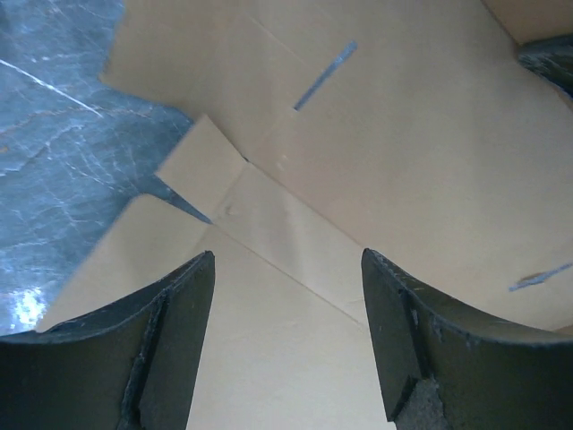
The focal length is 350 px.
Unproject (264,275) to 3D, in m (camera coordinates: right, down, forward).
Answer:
(-0.022, 0.048, 0.285)

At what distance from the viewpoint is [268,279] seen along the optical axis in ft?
0.938

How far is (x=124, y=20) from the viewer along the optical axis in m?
0.258

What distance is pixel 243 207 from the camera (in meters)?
0.286

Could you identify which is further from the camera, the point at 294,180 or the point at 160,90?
the point at 294,180

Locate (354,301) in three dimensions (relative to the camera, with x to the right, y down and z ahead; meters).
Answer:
(0.058, 0.078, 0.320)

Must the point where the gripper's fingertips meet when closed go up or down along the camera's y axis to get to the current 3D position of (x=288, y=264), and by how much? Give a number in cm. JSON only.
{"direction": "down", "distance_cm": 2.2}

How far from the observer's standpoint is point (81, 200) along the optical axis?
0.236 m

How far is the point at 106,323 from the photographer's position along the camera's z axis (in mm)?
76

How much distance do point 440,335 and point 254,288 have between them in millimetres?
218

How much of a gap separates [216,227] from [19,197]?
12.8 cm

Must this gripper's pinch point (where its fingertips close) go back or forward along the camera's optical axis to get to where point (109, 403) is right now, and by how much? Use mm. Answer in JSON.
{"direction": "back", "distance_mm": 82}

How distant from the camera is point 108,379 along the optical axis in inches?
2.57

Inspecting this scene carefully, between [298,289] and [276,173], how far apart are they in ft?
0.329

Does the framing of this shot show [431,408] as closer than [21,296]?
Yes

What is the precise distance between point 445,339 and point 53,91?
0.278m

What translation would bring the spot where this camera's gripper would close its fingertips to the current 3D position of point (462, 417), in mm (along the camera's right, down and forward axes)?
(35, 20, -82)

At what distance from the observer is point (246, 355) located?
26.9cm

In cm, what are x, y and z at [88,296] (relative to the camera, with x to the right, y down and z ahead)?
(-13.1, 5.1, 22.4)

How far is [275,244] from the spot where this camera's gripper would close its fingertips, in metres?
0.145

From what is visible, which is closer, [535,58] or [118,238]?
[535,58]

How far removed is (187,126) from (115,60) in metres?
0.069

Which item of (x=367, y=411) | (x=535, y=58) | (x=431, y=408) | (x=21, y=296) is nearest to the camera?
(x=431, y=408)

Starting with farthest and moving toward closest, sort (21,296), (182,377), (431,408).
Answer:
(21,296), (182,377), (431,408)

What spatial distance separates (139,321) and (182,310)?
27 mm

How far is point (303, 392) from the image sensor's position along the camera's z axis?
286 mm

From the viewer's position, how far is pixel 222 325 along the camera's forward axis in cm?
26.4
